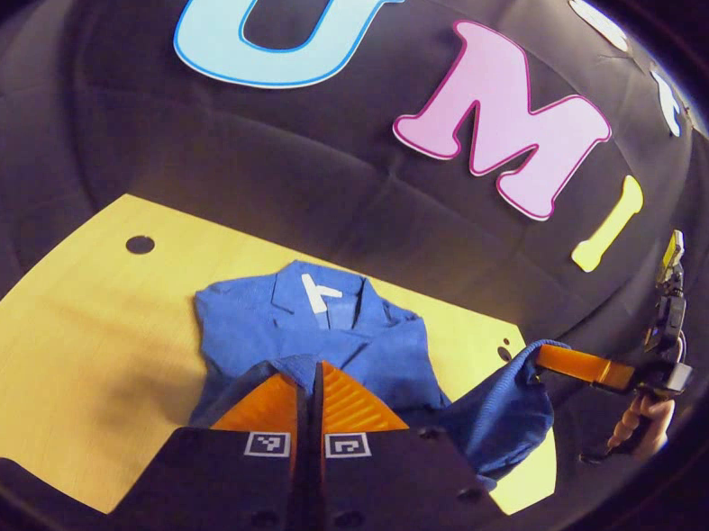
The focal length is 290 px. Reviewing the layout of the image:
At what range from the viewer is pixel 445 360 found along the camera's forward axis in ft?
1.723

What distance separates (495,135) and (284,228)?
16.67 inches

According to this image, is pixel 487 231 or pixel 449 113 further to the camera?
pixel 487 231

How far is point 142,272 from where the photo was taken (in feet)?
1.244

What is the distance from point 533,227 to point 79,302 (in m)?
0.797

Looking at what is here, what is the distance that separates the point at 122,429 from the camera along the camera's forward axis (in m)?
0.193

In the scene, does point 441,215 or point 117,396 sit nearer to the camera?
point 117,396

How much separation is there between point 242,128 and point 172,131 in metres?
0.134

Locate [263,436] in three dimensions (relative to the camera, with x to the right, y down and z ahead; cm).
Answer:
(-2.6, 6.1, 7.1)

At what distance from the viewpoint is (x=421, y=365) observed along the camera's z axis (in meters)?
0.454

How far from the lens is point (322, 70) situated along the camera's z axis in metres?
0.302

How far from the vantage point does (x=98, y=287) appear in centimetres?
31.2

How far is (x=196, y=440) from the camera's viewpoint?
0.063 metres

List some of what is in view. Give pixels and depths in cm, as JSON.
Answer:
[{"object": "blue garment", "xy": [354, 340], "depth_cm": 45.0}, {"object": "yellow worktop", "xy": [75, 358], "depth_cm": 21.7}]

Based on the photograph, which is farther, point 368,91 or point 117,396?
point 368,91

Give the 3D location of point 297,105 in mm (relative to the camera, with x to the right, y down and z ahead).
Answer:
(-71, -259, 345)

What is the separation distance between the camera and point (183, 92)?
31.0 centimetres

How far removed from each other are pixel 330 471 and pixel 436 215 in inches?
19.05
